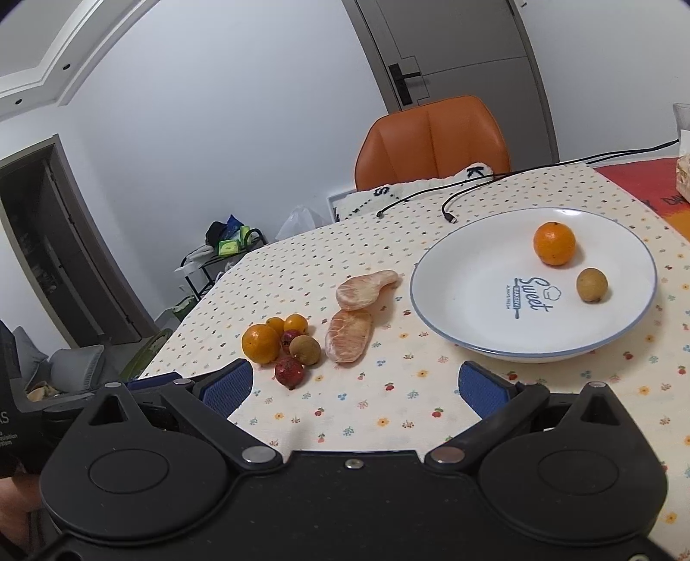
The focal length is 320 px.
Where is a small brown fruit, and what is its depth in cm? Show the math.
Location: (305, 347)
Edge pixels: (293, 339), (319, 360)
Apparent span = √((319 − 293)² + (360 − 339)²) = 33 px
Physical span ≈ 2.9 cm
Depth = focal length × physical span / apparent span = 320 × 2.9 / 33 = 28.1 cm
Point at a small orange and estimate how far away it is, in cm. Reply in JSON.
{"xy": [554, 240], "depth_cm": 24.3}
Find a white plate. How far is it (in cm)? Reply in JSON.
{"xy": [470, 287], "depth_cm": 28.2}
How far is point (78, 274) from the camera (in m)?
2.235
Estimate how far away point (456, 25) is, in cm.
119.9
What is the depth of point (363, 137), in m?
1.635
